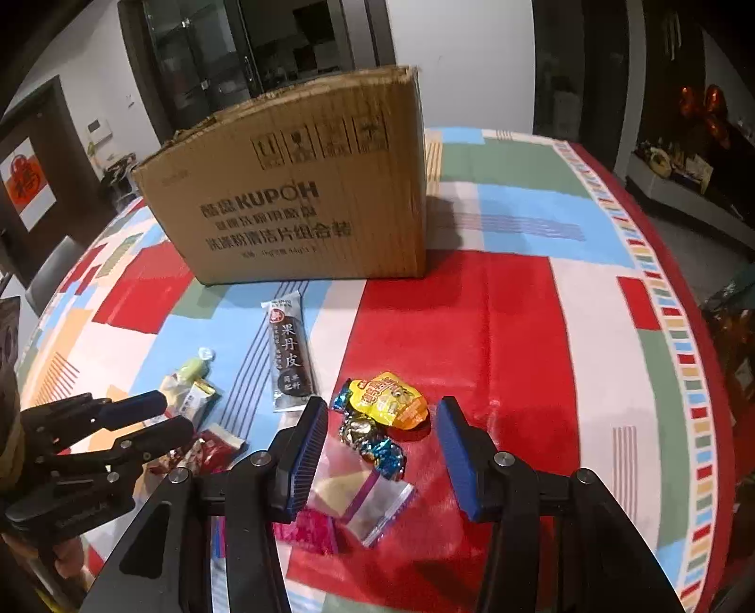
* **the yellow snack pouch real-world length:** 4.7 centimetres
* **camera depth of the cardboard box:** 16.3 centimetres
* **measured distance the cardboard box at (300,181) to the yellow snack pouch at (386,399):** 14.2 centimetres
